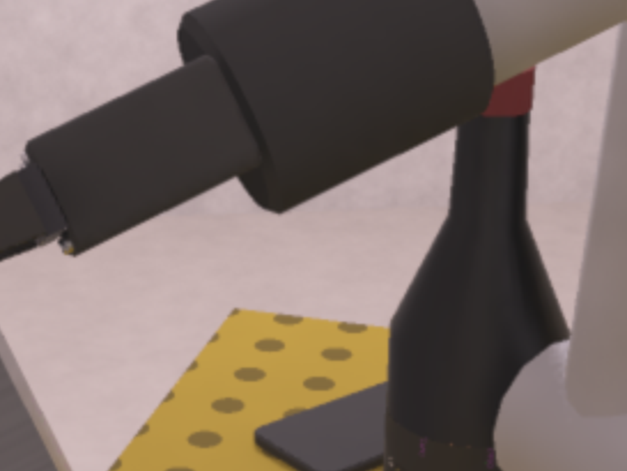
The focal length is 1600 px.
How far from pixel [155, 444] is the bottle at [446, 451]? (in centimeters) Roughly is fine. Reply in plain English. The distance of the bottle at [446, 451] from pixel [155, 444] is about 34 centimetres.
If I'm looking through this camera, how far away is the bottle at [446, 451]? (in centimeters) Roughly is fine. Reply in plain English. The bottle at [446, 451] appears at a camera distance of 66 centimetres.
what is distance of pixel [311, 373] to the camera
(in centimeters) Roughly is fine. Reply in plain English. From the look of it, pixel [311, 373] is 106 centimetres from the camera.
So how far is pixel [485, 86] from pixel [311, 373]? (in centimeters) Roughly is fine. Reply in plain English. The vector from pixel [485, 86] to pixel [311, 373] has a length of 64 centimetres.
